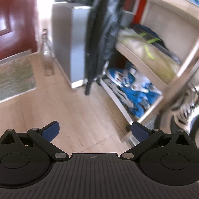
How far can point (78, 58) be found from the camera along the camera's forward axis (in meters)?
0.518

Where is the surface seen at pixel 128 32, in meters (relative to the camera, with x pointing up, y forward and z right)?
(0.285, 0.417, 0.128)

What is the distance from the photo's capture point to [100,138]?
532mm

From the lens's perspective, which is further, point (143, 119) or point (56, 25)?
point (56, 25)

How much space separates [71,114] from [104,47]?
36.7cm

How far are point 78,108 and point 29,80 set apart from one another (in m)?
0.401

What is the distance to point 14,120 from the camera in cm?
48.2

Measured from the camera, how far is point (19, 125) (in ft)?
1.565

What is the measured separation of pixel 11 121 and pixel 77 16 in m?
0.602

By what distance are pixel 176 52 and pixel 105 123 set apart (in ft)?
1.651

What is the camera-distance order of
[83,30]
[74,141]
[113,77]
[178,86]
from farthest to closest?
[113,77]
[74,141]
[83,30]
[178,86]

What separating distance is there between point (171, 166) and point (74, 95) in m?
0.642

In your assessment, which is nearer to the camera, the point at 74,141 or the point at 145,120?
the point at 145,120

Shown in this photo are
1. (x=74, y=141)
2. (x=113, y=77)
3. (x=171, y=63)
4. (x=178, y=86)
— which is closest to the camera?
(x=178, y=86)

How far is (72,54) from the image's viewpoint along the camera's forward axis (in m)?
0.481

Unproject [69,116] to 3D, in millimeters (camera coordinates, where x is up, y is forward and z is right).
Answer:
(-89, 574, -154)

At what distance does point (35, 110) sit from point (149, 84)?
59.1 cm

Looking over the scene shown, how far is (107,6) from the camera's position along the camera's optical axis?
29.1 centimetres

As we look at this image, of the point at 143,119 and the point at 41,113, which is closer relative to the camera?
the point at 143,119

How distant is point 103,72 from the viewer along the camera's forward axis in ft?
2.149

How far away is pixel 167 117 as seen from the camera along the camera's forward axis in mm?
280

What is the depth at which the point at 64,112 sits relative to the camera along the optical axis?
0.581 meters

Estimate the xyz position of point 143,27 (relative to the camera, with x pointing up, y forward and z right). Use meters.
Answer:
(0.362, 0.460, 0.226)
